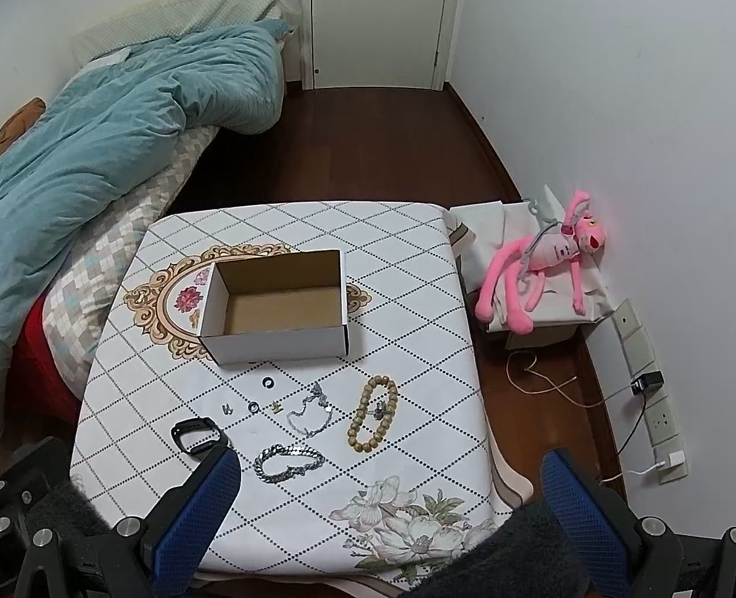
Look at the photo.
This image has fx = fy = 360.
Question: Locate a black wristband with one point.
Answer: x=197, y=437

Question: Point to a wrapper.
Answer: No wrapper in this image

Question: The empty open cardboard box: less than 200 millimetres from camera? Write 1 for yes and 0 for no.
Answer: 0

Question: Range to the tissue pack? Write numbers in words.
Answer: No tissue pack in this image

